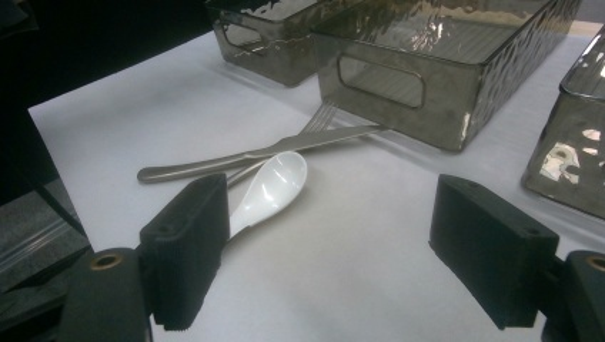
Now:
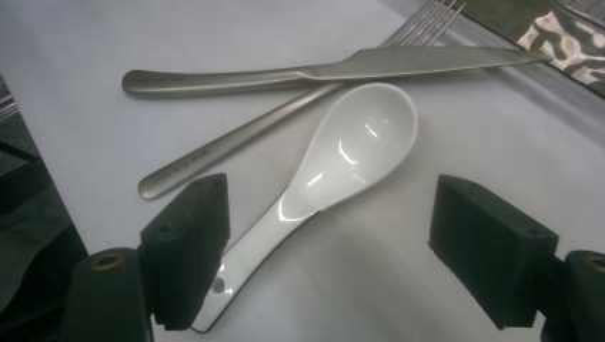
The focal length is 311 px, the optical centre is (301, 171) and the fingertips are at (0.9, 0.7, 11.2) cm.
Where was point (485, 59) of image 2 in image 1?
[359, 131]
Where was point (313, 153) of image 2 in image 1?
[249, 194]
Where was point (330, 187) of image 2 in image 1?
[257, 212]
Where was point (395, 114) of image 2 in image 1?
[296, 167]
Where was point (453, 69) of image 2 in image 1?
[338, 139]
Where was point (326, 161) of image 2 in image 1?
[255, 198]
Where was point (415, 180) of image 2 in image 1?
[316, 205]
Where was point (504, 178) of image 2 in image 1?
[372, 197]
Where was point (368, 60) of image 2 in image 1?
[287, 142]
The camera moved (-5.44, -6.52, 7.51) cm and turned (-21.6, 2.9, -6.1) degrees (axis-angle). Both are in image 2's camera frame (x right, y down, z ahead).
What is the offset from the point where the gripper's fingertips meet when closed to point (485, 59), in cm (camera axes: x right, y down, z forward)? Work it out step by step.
Same point in image 1: (359, 131)
Lens distortion: small
Corrected for the turn = (359, 131) rotated by (21.6, -2.9, 6.1) degrees = (360, 7)
Disparity in x = 360 - 485 = -125 px
Pixels from centre = 360 - 301 = 59 px
Depth = (focal length · move right - pixels from centre · move ahead) / disparity = (311 · (-5.44) - 59 · 7.51) / (-125) = (-1691.84 - 443.09) / (-125) = -2134.93 / (-125) = 17.1 cm
Right of the camera = (x - centre x) · depth / focal length = (485 - 301) · 17.1 / 311 = 10.1 cm
Down from the camera = (y - centre y) · depth / focal length = (59 - 171) · 17.1 / 311 = -6.2 cm
Offset = (right, down, depth) - fingertips = (10.1, -6.2, 17.1) - (0.9, 0.7, 11.2) = (9.2, -6.9, 5.9) cm
Between the fingers? no
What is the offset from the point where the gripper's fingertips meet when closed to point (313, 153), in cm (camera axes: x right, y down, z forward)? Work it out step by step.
Same point in image 1: (249, 194)
Lens distortion: small
Corrected for the turn = (249, 194) rotated by (21.6, -2.9, 6.1) degrees = (234, 66)
Disparity in y = 66 - 153 = -87 px
Pixels from centre = 66 - 171 = -105 px
Depth = (focal length · move down - pixels from centre · move ahead) / disparity = (311 · (-6.52) - (-105) · 7.51) / (-87) = (-2027.72 - (-788.55)) / (-87) = -1239.17 / (-87) = 14.2 cm
Right of the camera = (x - centre x) · depth / focal length = (313 - 301) · 14.2 / 311 = 0.5 cm
Down from the camera = (y - centre y) · depth / focal length = (153 - 171) · 14.2 / 311 = -0.8 cm
Offset = (right, down, depth) - fingertips = (0.5, -0.8, 14.2) - (0.9, 0.7, 11.2) = (-0.4, -1.5, 3.0) cm
Between the fingers? no
